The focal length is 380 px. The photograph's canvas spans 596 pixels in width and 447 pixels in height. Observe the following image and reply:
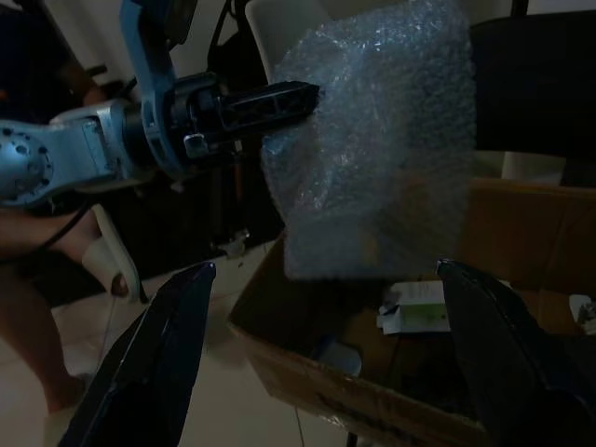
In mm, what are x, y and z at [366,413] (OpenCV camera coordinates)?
(67, 189, 364)

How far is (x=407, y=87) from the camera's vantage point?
217mm

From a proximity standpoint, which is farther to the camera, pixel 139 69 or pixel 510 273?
pixel 510 273

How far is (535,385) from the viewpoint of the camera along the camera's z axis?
0.216 feet

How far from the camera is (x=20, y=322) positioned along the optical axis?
0.898 metres

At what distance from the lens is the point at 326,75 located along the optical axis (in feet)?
0.722

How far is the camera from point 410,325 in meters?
0.521

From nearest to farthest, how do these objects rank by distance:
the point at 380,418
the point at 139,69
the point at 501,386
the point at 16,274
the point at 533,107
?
the point at 501,386
the point at 139,69
the point at 380,418
the point at 533,107
the point at 16,274

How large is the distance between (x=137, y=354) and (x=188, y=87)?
0.591ft

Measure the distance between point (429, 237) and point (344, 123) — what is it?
0.102 metres

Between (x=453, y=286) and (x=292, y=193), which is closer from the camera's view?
(x=453, y=286)

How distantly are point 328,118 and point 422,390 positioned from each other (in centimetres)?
37.1

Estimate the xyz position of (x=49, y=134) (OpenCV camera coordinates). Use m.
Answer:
(-0.145, -0.049, 0.222)

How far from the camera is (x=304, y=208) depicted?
24.3 cm

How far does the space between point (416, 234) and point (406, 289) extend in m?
0.330

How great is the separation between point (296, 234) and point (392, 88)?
107 mm

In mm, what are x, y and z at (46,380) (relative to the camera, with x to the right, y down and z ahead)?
(-643, 419, 969)

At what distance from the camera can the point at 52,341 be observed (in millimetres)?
965

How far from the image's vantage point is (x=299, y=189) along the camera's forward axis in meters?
0.242

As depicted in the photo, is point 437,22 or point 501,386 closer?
point 501,386

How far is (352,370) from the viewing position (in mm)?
505

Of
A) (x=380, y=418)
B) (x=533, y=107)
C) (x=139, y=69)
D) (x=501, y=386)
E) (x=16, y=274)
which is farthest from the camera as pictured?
(x=16, y=274)

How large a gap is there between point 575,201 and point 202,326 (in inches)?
19.02
